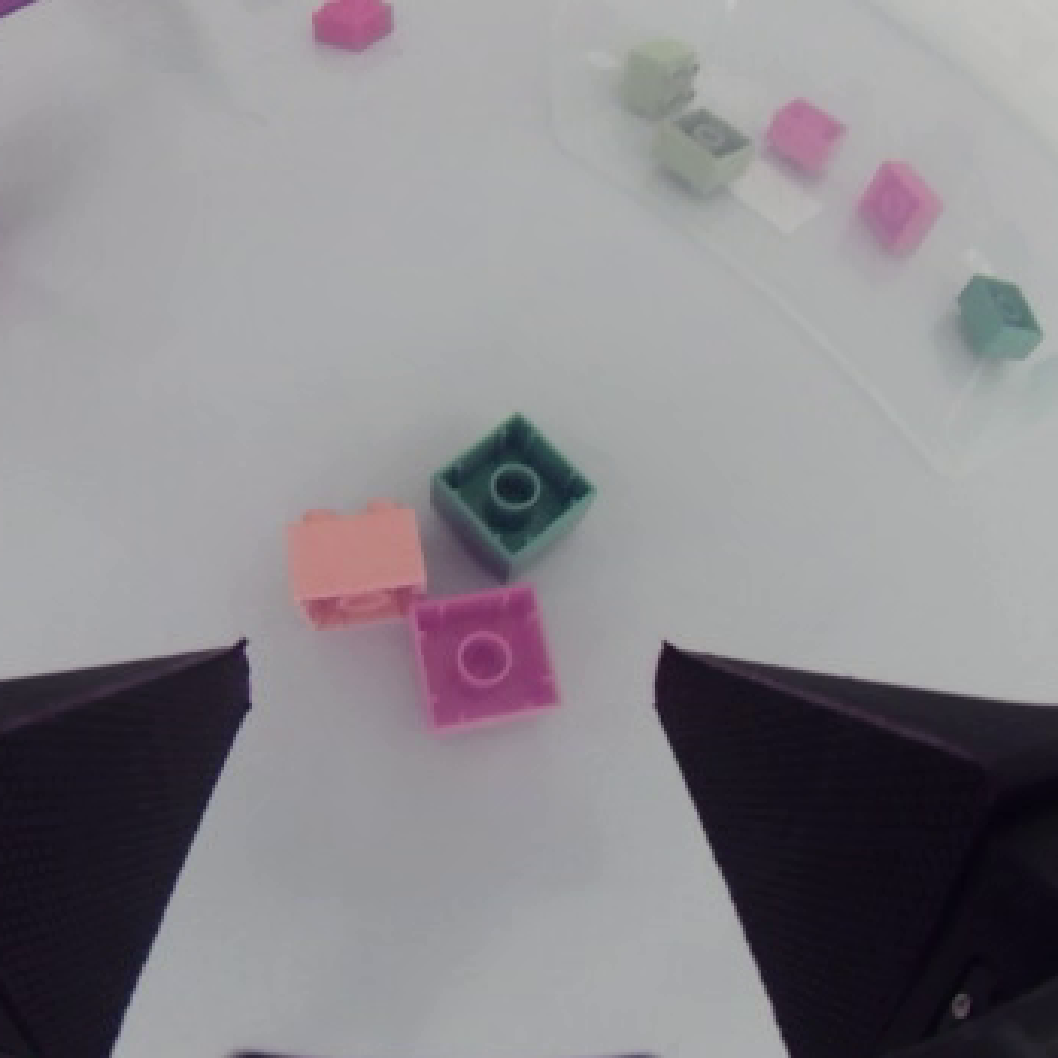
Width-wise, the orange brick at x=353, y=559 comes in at 32 millimeters.
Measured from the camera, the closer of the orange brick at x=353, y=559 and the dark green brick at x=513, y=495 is the orange brick.
